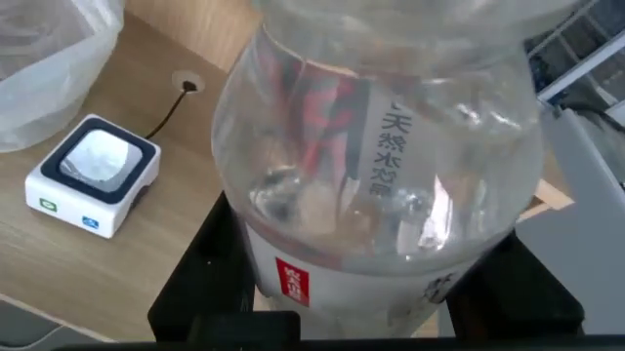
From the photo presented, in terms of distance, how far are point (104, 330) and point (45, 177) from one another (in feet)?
0.549

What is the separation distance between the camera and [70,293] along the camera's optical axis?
32.5 cm

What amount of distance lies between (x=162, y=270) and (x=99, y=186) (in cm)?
12.0

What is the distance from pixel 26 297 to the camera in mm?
307

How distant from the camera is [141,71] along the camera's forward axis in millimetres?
503

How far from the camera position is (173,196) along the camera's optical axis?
1.407 ft

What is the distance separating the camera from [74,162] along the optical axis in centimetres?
33.5

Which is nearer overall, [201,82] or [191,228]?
[191,228]

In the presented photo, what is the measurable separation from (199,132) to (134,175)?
152 millimetres

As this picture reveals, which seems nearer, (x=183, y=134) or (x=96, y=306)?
(x=96, y=306)

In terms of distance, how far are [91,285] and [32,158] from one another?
6.56 inches

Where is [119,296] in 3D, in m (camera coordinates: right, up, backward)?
(-0.208, -0.137, -0.345)

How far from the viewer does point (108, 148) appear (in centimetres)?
35.7

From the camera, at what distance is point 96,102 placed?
440mm

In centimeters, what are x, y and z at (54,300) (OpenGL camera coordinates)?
(-25.6, -13.0, -31.6)

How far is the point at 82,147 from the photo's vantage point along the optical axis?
0.345 meters

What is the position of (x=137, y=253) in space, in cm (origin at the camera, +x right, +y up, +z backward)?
(-20.3, -9.7, -37.3)

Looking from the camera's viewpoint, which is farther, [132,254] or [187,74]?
[187,74]

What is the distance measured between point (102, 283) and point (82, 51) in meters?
0.267

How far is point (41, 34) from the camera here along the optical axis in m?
0.422

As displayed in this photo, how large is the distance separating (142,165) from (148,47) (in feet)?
0.880
